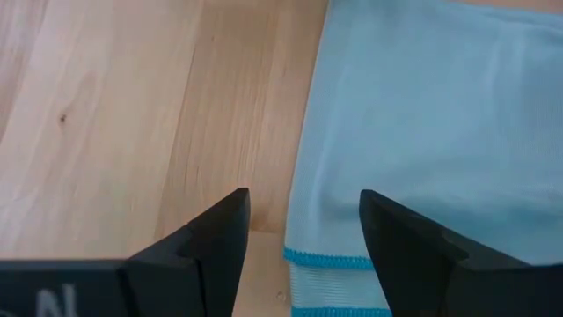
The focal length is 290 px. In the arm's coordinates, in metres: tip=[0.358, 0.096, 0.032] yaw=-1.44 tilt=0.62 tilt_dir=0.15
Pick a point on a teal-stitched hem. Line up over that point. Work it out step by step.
Teal-stitched hem: pixel (303, 259)
Where the gripper would land: (301, 215)
Error right in the image: about 0.000 m
Error up in the image: about -0.022 m
Image right, in the arm's axes = (cos(yaw), sin(yaw)) = (cos(-1.44), sin(-1.44)) = (0.130, -0.991)
Image up, in the arm's axes = (-sin(yaw), cos(yaw)) = (0.991, 0.130)
Move = error right * image right + error up * image up = 0.000 * (0.130, -0.991) + (-0.022) * (0.991, 0.130) = (-0.022, -0.003) m
New position = tip + move = (0.358, 0.096) + (-0.022, -0.003) = (0.336, 0.093) m
Length of the move = sqrt((-0.022)^2 + (-0.003)^2) = 0.022 m
Already lined up (within 0.02 m)? 0.022 >= 0.02, so no
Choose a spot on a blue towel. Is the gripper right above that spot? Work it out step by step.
Blue towel: pixel (433, 128)
Where the gripper would land: (301, 215)
Error right in the image: about 0.074 m
Error up in the image: about 0.048 m
Image right, in the arm's axes = (cos(yaw), sin(yaw)) = (cos(-1.44), sin(-1.44)) = (0.130, -0.991)
Image up, in the arm's axes = (-sin(yaw), cos(yaw)) = (0.991, 0.130)
Move = error right * image right + error up * image up = 0.074 * (0.130, -0.991) + 0.048 * (0.991, 0.130) = (0.057, -0.067) m
New position = tip + move = (0.358, 0.096) + (0.057, -0.067) = (0.415, 0.029) m
Length of the move = sqrt(0.057^2 + (-0.067)^2) = 0.088 m
Lined up (within 0.02 m)? 0.088 >= 0.02, so no
